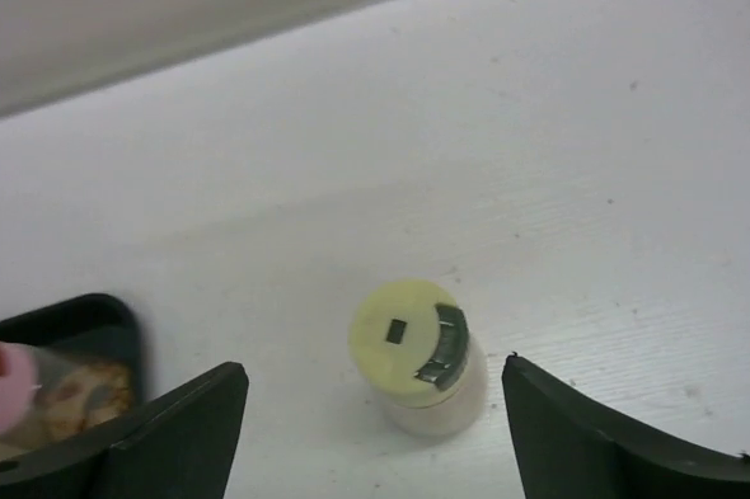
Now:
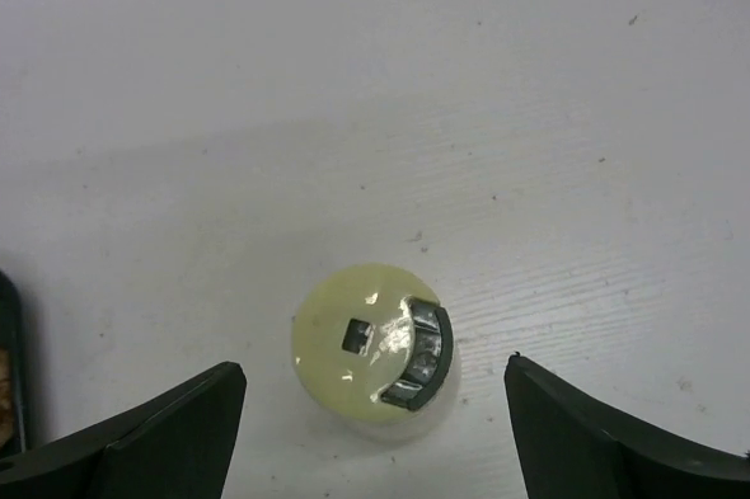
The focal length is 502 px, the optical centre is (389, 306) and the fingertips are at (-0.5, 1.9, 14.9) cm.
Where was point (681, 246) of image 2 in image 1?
[684, 272]
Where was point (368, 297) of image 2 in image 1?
[406, 302]
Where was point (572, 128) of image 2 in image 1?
[584, 178]
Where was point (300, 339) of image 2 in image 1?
[355, 334]
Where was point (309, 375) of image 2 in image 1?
[362, 361]
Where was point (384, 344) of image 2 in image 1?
[417, 337]
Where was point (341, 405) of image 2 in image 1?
[385, 383]
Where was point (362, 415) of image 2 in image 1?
[401, 390]
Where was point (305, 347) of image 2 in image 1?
[359, 340]
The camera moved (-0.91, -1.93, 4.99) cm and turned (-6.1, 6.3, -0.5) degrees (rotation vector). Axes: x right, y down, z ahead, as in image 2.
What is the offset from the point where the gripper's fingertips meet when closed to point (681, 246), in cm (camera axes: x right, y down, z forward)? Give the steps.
Same point in image 1: (684, 272)
Lens distortion: small
Without the rotation = (684, 272) rotated by (6.1, -6.3, 0.5) degrees = (617, 223)
Shift in x = 617 - 681 = -64 px
Pixels from centre = 617 - 389 = 228 px
Depth = (focal length · move right - pixels from centre · move ahead) / shift = (502 · (-0.91) - 228 · 4.99) / (-64) = (-456.82 - 1137.72) / (-64) = -1594.54 / (-64) = 24.9 cm
Right of the camera ≈ 14.6 cm
Down from the camera ≈ -3.0 cm
Offset = (right, down, depth) - fingertips = (14.6, -3.0, 24.9) - (-0.5, 1.9, 14.9) = (15.1, -4.9, 10.0) cm
Is that point where the fingertips would close? no
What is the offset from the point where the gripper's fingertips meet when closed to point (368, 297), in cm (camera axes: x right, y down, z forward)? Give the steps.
Same point in image 1: (406, 302)
Lens distortion: small
Without the rotation = (406, 302) rotated by (6.1, -6.3, 0.5) degrees = (351, 248)
Shift in y = 248 - 297 = -49 px
Pixels from centre = 248 - 306 = -58 px
Depth = (focal length · move down - pixels from centre · move ahead) / shift = (502 · (-1.93) - (-58) · 4.99) / (-49) = (-968.86 - (-289.42)) / (-49) = -679.44 / (-49) = 13.9 cm
Right of the camera = (x - centre x) · depth / focal length = (368 - 389) · 13.9 / 502 = -0.6 cm
Down from the camera = (y - centre y) · depth / focal length = (297 - 306) · 13.9 / 502 = -0.2 cm
Offset = (right, down, depth) - fingertips = (-0.6, -0.2, 13.9) - (-0.5, 1.9, 14.9) = (-0.1, -2.1, -1.0) cm
Is that point where the fingertips would close? no
